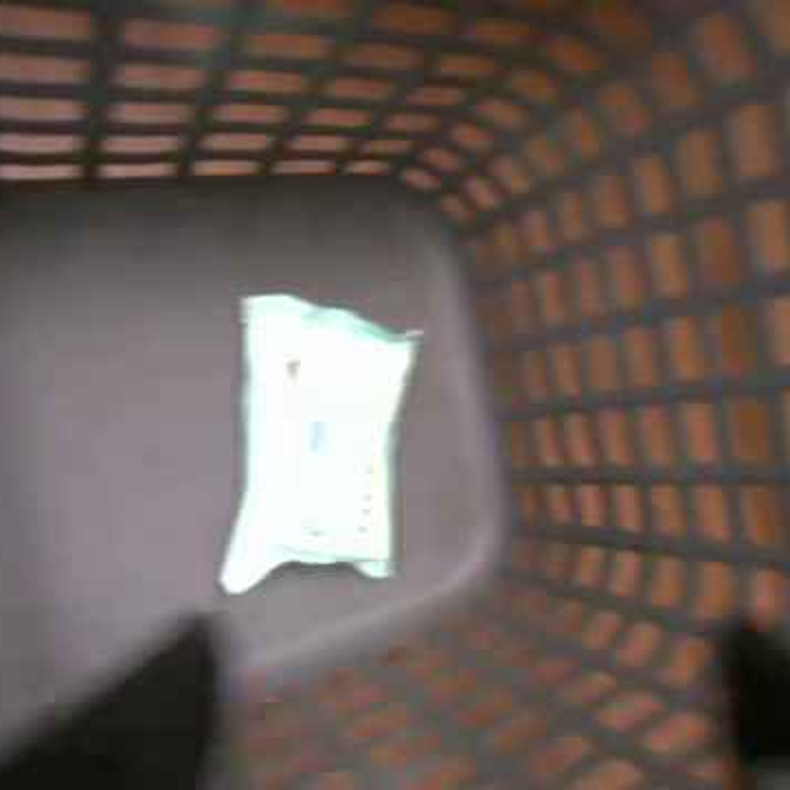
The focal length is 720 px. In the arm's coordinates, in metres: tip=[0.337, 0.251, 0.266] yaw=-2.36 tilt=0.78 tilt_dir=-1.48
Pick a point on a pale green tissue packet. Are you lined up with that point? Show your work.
Pale green tissue packet: pixel (328, 363)
Going straight down, the gripper lands at: (166, 528)
Offset right in the image ~ 0.069 m
Offset up in the image ~ 0.078 m
Image right, in the arm's axes = (cos(yaw), sin(yaw)) = (cos(-2.36), sin(-2.36)) = (-0.710, -0.704)
Image up, in the arm's axes = (-sin(yaw), cos(yaw)) = (0.704, -0.710)
Move = offset right * image right + offset up * image up = 0.069 * (-0.710, -0.704) + 0.078 * (0.704, -0.710) = (0.006, -0.104) m
New position = tip + move = (0.337, 0.251) + (0.006, -0.104) = (0.343, 0.147) m
Length of the move = sqrt(0.006**2 + (-0.104)**2) = 0.104 m
Lined up (within 0.02 m)? 0.104 >= 0.02, so no
